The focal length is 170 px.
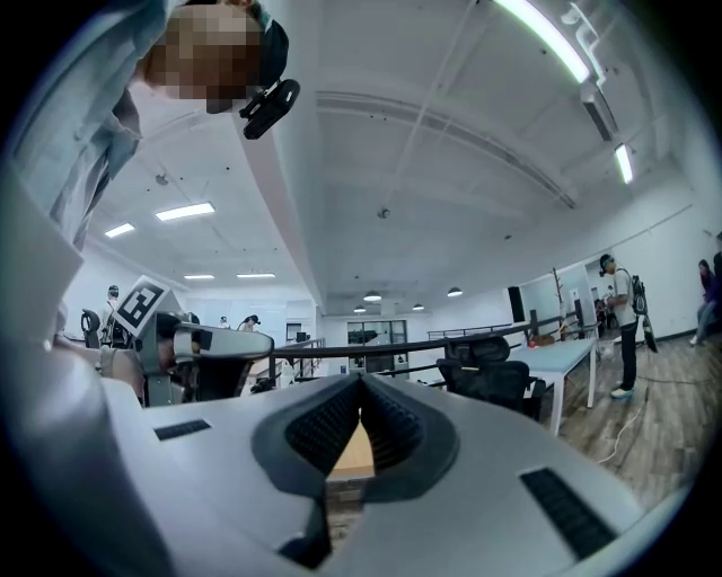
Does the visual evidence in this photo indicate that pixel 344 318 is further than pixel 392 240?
Yes

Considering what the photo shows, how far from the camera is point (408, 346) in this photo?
1.362 metres

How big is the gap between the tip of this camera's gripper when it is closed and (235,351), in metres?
0.128

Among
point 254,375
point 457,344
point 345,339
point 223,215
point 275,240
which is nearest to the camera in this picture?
point 457,344

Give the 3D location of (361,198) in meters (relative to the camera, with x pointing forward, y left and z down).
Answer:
(2.947, 0.027, -1.652)

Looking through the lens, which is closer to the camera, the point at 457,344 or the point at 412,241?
the point at 457,344

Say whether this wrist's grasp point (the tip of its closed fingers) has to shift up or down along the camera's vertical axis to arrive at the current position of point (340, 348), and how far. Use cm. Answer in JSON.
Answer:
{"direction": "down", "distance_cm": 43.2}

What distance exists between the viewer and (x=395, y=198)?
9.613 feet

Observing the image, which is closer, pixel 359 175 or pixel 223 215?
pixel 359 175

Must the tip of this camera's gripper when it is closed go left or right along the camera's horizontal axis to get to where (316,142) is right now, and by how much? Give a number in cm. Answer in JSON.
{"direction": "left", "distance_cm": 62.9}

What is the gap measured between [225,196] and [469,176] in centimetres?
441.5

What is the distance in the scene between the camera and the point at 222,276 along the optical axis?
4846 millimetres

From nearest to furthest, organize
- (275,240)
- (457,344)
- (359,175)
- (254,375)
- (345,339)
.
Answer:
(457,344)
(254,375)
(359,175)
(275,240)
(345,339)

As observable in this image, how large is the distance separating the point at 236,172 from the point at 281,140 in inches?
86.28

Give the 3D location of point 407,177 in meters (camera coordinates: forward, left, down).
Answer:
(2.475, -0.742, -1.824)

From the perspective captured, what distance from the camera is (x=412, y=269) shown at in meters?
5.496

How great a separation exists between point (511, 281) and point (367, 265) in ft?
14.165

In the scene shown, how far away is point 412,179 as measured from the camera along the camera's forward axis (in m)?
2.514

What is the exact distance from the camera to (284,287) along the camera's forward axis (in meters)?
5.486

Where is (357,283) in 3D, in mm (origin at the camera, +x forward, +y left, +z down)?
(5998, 211, -142)

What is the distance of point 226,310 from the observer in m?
4.563

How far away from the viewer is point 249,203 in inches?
108.15

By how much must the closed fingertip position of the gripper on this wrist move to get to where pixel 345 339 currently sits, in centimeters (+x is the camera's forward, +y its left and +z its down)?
(641.4, 67.4, 202.3)

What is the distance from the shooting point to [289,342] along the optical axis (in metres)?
5.052

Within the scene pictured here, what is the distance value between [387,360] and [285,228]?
7.092 metres

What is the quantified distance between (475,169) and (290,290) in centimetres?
583.3

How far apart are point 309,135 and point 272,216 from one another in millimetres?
1148
